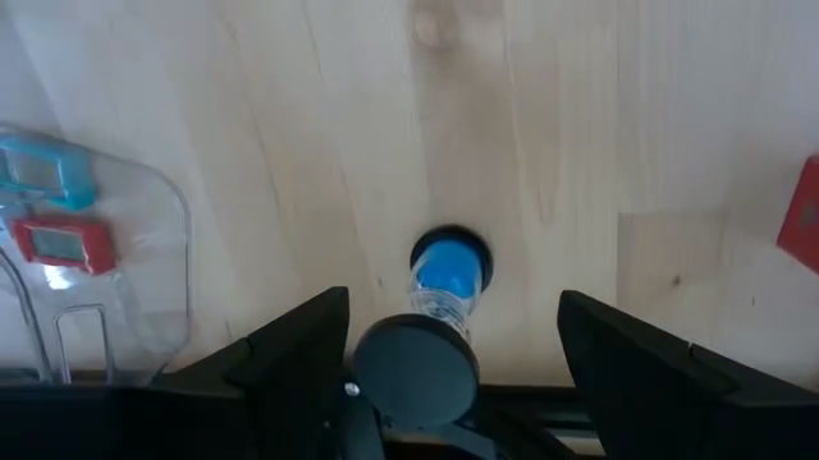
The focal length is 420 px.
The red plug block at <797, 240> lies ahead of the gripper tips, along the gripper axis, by 0.07 metres.
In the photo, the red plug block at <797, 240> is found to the right of the gripper.
